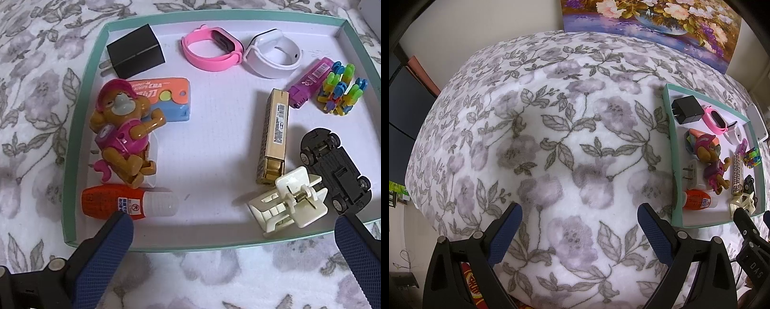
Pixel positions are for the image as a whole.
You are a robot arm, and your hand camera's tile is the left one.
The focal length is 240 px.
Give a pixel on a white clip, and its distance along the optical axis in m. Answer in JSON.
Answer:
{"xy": [290, 202], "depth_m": 0.139}

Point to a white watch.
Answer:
(273, 54)

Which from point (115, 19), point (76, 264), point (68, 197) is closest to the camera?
point (76, 264)

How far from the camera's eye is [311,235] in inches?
5.71

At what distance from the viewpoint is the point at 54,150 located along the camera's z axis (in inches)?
8.75

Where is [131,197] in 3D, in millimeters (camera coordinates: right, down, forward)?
(-44, 32, 175)

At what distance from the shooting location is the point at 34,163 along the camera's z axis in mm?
219

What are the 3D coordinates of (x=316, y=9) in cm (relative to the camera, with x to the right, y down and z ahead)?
(17.6, -21.3, 27.2)

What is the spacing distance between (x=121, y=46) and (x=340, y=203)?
24.5cm

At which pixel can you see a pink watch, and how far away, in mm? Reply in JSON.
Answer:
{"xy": [211, 47], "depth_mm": 247}

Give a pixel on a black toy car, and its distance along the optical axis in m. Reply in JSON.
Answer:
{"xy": [336, 169], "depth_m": 0.162}

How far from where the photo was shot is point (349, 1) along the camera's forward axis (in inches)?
10.93

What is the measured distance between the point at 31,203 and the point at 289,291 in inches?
9.66

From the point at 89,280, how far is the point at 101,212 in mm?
111

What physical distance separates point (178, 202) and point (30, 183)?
0.160 meters

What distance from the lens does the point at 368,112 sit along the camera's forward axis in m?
0.202

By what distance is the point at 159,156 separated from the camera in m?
0.206

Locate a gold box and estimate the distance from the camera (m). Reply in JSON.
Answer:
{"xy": [274, 135], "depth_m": 0.180}

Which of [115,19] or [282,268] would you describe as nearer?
[282,268]

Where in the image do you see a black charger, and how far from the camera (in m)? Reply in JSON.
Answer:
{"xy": [135, 51], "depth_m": 0.219}

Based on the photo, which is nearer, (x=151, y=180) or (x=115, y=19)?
(x=151, y=180)

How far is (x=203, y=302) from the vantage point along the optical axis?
162mm

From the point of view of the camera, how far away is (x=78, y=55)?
0.269 metres
